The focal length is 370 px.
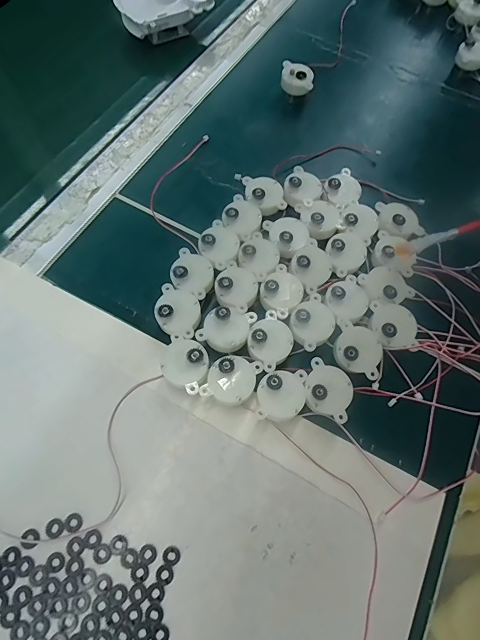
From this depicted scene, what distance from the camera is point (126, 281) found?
0.30m

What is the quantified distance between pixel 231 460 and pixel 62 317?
0.548 feet

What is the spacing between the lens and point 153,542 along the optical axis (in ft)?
0.76

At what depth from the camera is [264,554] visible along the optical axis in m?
0.23

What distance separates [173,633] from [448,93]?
1.814ft

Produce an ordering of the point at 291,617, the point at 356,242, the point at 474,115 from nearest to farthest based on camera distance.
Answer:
the point at 291,617, the point at 356,242, the point at 474,115

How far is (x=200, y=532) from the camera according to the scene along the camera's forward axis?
0.23 m

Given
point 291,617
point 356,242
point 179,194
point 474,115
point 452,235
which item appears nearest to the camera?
point 291,617

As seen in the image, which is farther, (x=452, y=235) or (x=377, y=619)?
(x=452, y=235)

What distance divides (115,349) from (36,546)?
0.425ft

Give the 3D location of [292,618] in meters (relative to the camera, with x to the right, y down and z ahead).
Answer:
(0.031, 0.175, 0.218)

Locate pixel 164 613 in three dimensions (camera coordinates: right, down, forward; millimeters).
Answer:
(-44, 171, 218)

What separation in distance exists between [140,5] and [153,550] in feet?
1.68

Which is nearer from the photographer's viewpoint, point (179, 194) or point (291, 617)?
point (291, 617)

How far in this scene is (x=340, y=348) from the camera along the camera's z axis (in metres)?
0.26

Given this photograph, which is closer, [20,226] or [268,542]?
[268,542]

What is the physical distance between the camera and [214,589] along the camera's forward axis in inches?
8.82

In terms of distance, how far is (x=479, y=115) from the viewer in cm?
39.8

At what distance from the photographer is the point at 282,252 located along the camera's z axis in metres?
0.29

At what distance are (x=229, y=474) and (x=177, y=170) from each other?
0.882ft

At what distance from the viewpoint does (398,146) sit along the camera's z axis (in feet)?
1.24

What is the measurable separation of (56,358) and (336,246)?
0.749 ft

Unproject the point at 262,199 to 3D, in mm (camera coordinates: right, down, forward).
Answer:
(19, -101, 309)
